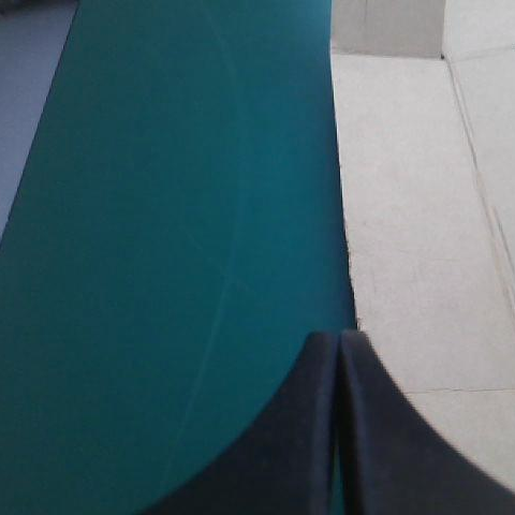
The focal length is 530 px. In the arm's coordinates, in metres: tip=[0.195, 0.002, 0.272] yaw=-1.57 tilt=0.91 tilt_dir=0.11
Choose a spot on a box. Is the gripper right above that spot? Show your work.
Box: pixel (426, 236)
Spot straight below the gripper: (398, 476)
Offset right in the picture ≈ 0.032 m
Offset up in the picture ≈ 0.149 m
Picture right, in the arm's axes = (cos(yaw), sin(yaw)) = (cos(-1.57), sin(-1.57)) = (0.001, -1.000)
Picture up, in the arm's axes = (-sin(yaw), cos(yaw)) = (1.000, 0.001)
Move = offset right · picture right + offset up · picture up = 0.032 · (0.001, -1.000) + 0.149 · (1.000, 0.001) = (0.149, -0.032) m
New position = tip + move = (0.195, 0.002) + (0.149, -0.032) = (0.344, -0.030) m
Length of the move = √(0.149² + (-0.032)²) = 0.152 m
Lined up (within 0.02 m)? 0.152 ≥ 0.02, so no
